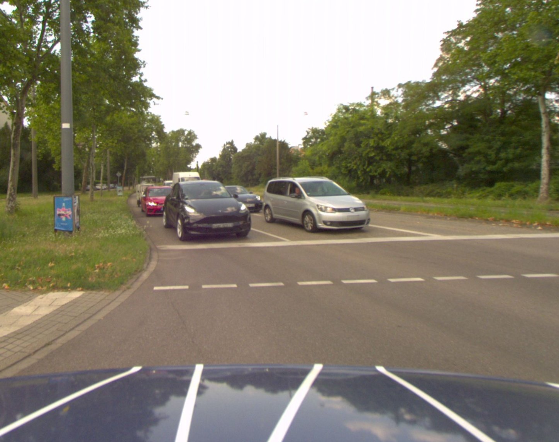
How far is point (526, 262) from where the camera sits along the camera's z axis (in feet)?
26.2

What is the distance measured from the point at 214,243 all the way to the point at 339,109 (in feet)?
93.7

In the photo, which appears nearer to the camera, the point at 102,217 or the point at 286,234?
the point at 286,234

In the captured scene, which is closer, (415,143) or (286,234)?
(286,234)

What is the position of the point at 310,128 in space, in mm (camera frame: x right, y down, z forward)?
(5664, -19289, 75380)

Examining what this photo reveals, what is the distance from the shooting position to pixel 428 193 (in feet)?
97.6

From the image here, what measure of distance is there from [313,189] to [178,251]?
18.2 ft

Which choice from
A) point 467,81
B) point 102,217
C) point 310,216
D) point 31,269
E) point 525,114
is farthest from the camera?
point 525,114

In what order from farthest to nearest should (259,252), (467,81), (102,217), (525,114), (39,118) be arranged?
(525,114)
(467,81)
(39,118)
(102,217)
(259,252)

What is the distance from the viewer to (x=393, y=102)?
33775 millimetres

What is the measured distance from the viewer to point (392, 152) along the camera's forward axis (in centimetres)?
3140

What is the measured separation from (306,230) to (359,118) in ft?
82.5

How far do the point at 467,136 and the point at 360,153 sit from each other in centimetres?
739

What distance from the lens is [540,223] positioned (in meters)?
12.0

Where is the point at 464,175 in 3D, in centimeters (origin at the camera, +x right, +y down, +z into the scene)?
(1234, -333, 2806)

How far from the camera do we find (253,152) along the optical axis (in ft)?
231

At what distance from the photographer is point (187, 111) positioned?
30.7 meters

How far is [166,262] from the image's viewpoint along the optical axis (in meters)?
7.20

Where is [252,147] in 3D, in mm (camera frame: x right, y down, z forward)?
(-6108, -15174, 72304)

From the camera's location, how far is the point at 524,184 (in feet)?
86.1

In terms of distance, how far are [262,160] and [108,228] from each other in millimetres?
54675

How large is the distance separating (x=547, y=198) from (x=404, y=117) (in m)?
9.49

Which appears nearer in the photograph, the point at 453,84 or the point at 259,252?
the point at 259,252
